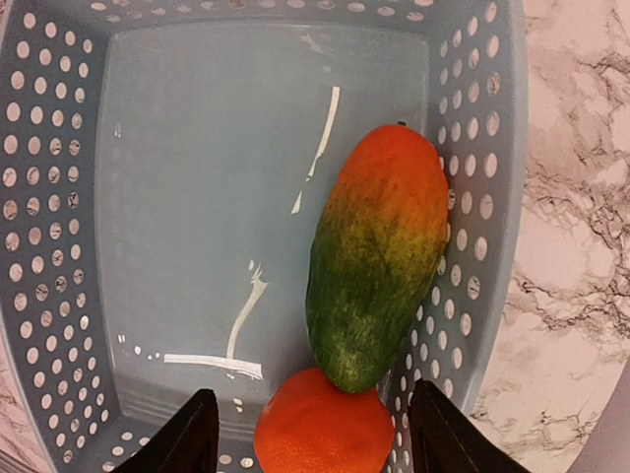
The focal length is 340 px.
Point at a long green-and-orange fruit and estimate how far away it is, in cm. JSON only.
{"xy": [379, 241], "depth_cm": 12.3}
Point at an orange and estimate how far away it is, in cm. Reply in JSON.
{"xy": [316, 428], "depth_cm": 13.7}
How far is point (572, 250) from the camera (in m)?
0.18
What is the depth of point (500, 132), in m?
0.10
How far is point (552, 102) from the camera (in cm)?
16.6
